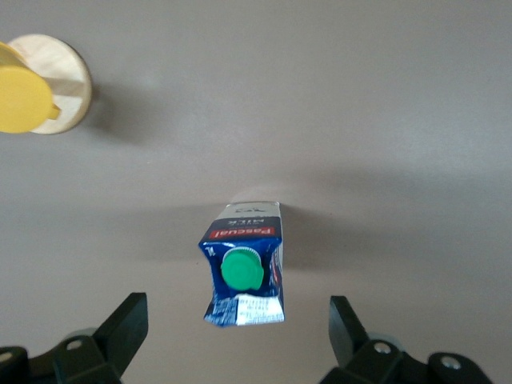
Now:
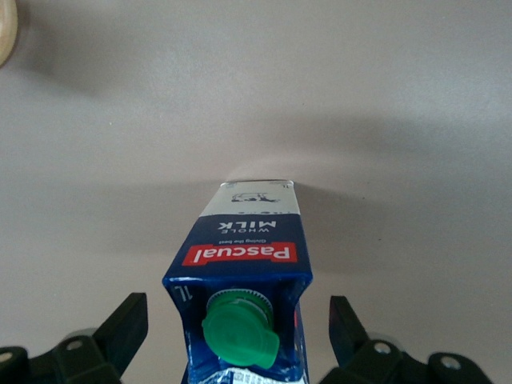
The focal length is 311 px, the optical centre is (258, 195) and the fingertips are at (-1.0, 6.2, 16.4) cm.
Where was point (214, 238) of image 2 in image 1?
[226, 227]
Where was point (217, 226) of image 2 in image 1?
[227, 223]
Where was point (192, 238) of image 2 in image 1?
[212, 228]
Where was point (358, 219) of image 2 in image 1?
[328, 230]
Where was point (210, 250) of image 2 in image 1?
[224, 231]
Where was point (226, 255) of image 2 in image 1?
[233, 233]
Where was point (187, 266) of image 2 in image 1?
[211, 238]
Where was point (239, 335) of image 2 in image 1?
[241, 272]
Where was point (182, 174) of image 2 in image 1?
[198, 199]
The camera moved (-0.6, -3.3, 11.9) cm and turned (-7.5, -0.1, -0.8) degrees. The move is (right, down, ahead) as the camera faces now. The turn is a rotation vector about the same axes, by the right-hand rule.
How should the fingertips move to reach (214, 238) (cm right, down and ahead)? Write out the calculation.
In image 1: (226, 227)
Lens distortion: small
Corrected for the turn = (226, 227) rotated by (7.5, 0.1, 0.8) degrees = (227, 186)
Shift in y = 186 − 238 = -52 px
Pixels from centre = 186 − 195 = -9 px
Depth = (focal length × move down − pixels from centre × move ahead) ÷ shift = (311 × (-3.3) − (-9) × 11.9) ÷ (-52) = (-1026.3 − (-107.1)) ÷ (-52) = -919.2 ÷ (-52) = 17.7 cm
Right of the camera = (x − centre x) × depth ÷ focal length = (214 − 258) × 17.7 ÷ 311 = -2.5 cm
Down from the camera = (y − centre y) × depth ÷ focal length = (238 − 195) × 17.7 ÷ 311 = 2.4 cm
Offset = (right, down, depth) − fingertips = (-2.5, 2.4, 17.7) − (-1.0, 6.2, 16.4) = (-1.5, -3.8, 1.3) cm
Between the fingers? no
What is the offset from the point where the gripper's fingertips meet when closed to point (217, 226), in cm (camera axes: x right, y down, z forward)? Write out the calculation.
In image 1: (227, 223)
Lens distortion: small
Corrected for the turn = (227, 223) rotated by (7.5, 0.1, 0.8) degrees = (228, 182)
Shift in y = 182 − 226 = -44 px
Pixels from centre = 182 − 195 = -13 px
Depth = (focal length × move down − pixels from centre × move ahead) ÷ shift = (311 × (-3.3) − (-13) × 11.9) ÷ (-44) = (-1026.3 − (-154.7)) ÷ (-44) = -871.6 ÷ (-44) = 19.8 cm
Right of the camera = (x − centre x) × depth ÷ focal length = (217 − 258) × 19.8 ÷ 311 = -2.6 cm
Down from the camera = (y − centre y) × depth ÷ focal length = (226 − 195) × 19.8 ÷ 311 = 2.0 cm
Offset = (right, down, depth) − fingertips = (-2.6, 2.0, 19.8) − (-1.0, 6.2, 16.4) = (-1.6, -4.2, 3.4) cm
Between the fingers? no
